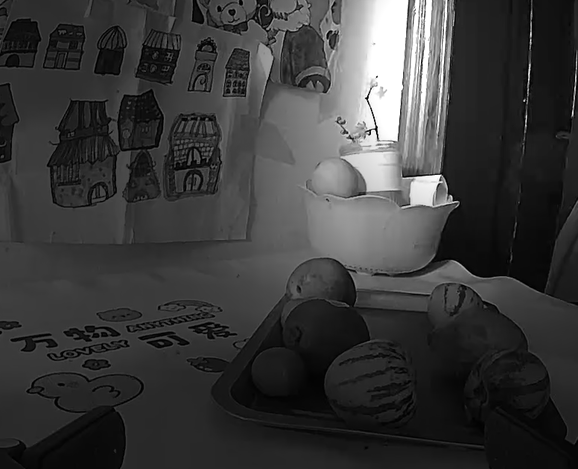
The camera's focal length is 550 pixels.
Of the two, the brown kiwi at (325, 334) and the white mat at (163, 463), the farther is the brown kiwi.
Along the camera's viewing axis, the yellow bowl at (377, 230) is 65.5cm out.
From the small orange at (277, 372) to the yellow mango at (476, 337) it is 13.5cm.
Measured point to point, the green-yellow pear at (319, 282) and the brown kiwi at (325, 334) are 13.2cm apart.
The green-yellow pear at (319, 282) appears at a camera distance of 48.7cm.
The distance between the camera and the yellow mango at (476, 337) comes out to 35.3cm.
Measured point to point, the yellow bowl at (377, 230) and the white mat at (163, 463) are 45.3cm apart.
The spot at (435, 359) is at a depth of 41.7cm.
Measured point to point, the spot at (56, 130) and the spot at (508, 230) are 76.3cm apart.
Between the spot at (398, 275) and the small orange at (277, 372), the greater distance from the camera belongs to the spot at (398, 275).
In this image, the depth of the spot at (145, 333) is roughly 42.9cm.
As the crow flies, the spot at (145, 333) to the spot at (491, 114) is 70.0cm.
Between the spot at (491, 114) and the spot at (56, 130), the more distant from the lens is the spot at (491, 114).
